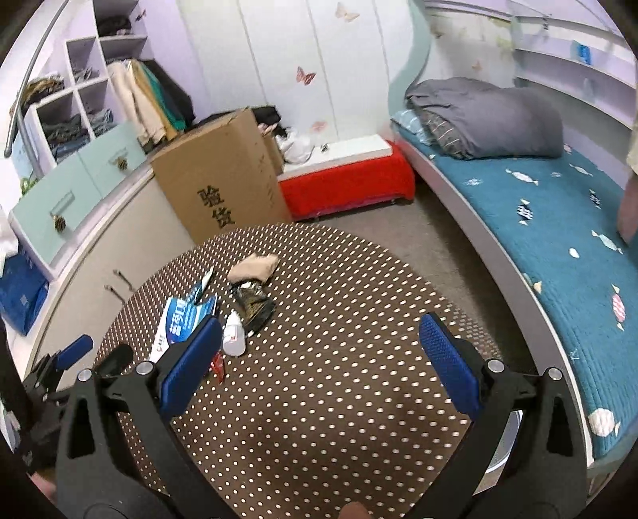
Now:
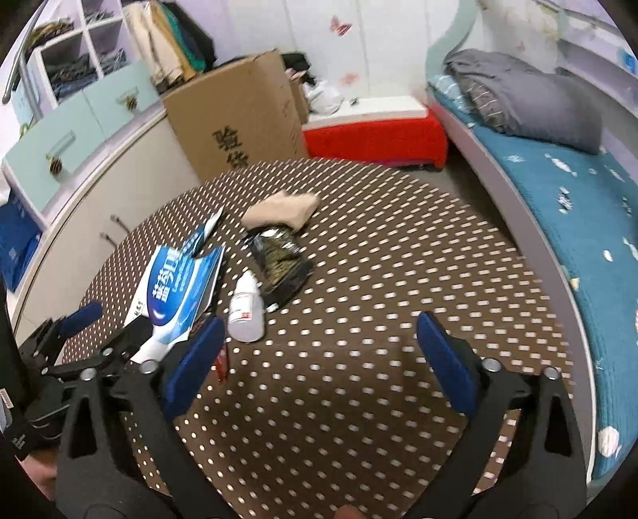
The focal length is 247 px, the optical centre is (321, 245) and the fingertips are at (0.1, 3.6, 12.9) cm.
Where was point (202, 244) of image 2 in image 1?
[200, 295]
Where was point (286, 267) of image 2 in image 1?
[257, 307]
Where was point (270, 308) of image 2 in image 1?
[249, 333]
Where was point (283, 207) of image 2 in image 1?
[254, 266]
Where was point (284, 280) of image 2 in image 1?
[256, 315]
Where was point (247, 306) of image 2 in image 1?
[234, 332]
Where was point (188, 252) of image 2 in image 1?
[191, 301]
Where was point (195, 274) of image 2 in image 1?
[198, 316]
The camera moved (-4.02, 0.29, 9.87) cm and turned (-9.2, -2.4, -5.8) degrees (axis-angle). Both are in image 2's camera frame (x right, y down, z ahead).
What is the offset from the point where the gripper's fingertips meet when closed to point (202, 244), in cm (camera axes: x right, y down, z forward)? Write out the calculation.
In image 1: (200, 295)
Lens distortion: too large to triangulate
Estimated depth ≈ 24.2 cm
Right of the camera ≈ -12.7 cm
Down from the camera ≈ -0.1 cm
Offset = (right, down, depth) - fingertips = (-12.7, -0.1, 24.2) - (0.1, 3.6, 12.9) = (-12.8, -3.7, 11.3) cm
Would closing now pinch that exact spot? no
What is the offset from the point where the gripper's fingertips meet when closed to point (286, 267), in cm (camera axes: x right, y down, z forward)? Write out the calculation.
In image 1: (257, 307)
Lens distortion: too large to triangulate
Estimated depth ≈ 17.7 cm
Right of the camera = (x - centre x) · depth / focal length = (286 - 321) · 17.7 / 247 = -2.5 cm
Down from the camera = (y - centre y) · depth / focal length = (267 - 245) · 17.7 / 247 = 1.6 cm
Offset = (right, down, depth) - fingertips = (-2.5, 1.6, 17.7) - (0.1, 3.6, 12.9) = (-2.6, -2.0, 4.8) cm
Would closing now pinch that exact spot? no
